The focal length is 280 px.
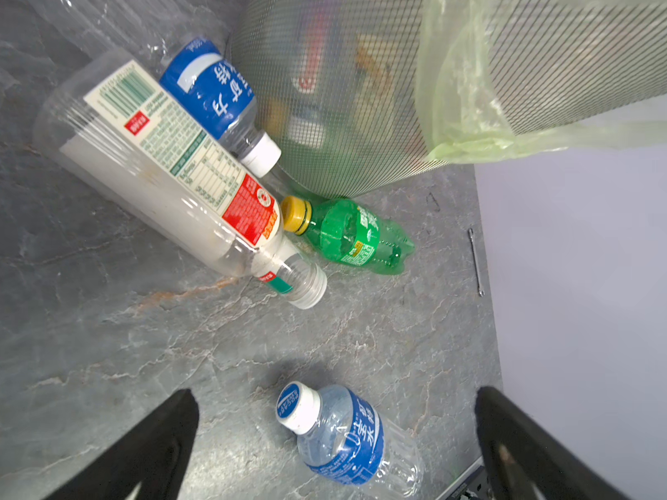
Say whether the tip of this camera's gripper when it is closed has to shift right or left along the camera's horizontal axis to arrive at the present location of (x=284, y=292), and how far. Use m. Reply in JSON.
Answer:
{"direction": "left", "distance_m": 0.039}

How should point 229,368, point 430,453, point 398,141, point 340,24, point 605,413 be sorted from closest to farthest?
1. point 340,24
2. point 398,141
3. point 229,368
4. point 430,453
5. point 605,413

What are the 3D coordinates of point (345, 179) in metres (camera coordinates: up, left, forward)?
(0.061, -0.011, 0.260)

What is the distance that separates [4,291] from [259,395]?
0.173 m

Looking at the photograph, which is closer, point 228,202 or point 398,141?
point 228,202

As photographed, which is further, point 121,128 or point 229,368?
point 229,368

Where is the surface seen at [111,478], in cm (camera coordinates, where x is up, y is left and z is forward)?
(-4.7, 4.9, 6.2)

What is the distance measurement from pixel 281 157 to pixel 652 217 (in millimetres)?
659

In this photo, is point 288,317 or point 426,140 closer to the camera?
point 426,140

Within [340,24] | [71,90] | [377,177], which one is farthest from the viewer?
[377,177]

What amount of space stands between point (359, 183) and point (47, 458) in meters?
0.271

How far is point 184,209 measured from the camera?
0.161 meters

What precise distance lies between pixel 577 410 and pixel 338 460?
1.933ft

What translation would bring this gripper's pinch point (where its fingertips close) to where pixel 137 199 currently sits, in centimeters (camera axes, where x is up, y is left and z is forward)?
(7.6, 10.8, 5.9)

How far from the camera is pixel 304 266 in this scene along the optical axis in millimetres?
243

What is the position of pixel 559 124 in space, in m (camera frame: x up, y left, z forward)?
(0.069, -0.133, 0.168)

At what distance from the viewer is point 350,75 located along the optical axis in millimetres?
182

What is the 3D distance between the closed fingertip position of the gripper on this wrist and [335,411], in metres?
0.150

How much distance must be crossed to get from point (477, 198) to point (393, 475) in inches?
23.62

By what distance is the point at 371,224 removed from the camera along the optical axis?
10.97 inches

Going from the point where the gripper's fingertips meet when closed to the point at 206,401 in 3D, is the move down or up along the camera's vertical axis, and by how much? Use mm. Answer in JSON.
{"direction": "down", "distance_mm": 56}

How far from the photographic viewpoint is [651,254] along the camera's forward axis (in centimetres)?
50.2

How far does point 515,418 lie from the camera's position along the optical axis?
0.079 meters

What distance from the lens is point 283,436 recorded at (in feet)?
0.808

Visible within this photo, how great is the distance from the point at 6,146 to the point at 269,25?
18.1cm

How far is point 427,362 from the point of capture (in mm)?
420

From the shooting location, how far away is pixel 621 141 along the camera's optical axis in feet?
0.534
